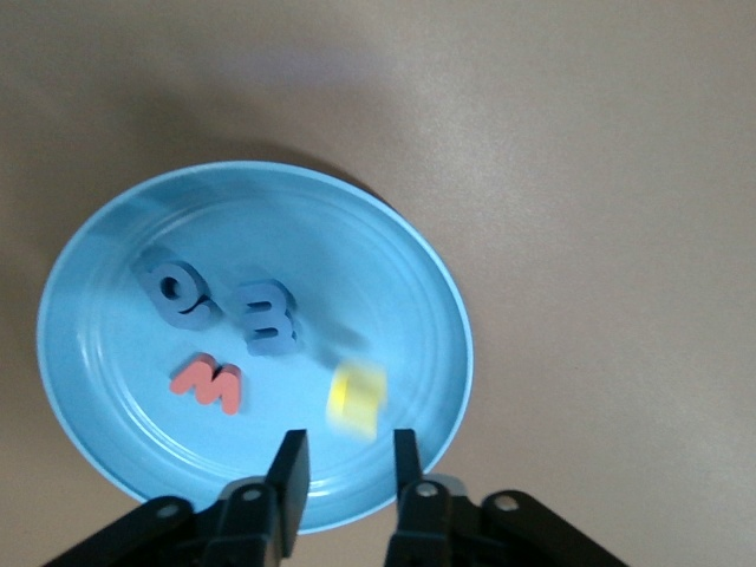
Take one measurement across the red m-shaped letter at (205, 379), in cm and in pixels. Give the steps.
True size ≈ 3.0 cm
Edges: (182, 370), (240, 393)
Apparent size = √((240 − 182)² + (393 − 370)²) = 62 px
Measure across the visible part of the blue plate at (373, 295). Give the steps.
True size ≈ 19.1 cm
Edges: (43, 298), (470, 384)
Apparent size = √((470 − 43)² + (384 − 298)²) = 436 px
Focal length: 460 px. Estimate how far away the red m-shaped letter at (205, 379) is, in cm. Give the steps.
Distance = focal length × true size ÷ apparent size = 460 × 3.0 ÷ 62 = 22.3 cm
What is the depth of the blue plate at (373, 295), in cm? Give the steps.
Distance = focal length × true size ÷ apparent size = 460 × 19.1 ÷ 436 = 20.2 cm
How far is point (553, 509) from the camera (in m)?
0.281
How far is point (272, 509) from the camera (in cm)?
11.0
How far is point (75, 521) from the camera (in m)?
0.264
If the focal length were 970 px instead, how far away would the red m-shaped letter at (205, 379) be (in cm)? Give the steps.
Distance = focal length × true size ÷ apparent size = 970 × 3.0 ÷ 62 = 46.9 cm
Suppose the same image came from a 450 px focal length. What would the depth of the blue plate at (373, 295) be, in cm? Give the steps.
Distance = focal length × true size ÷ apparent size = 450 × 19.1 ÷ 436 = 19.7 cm
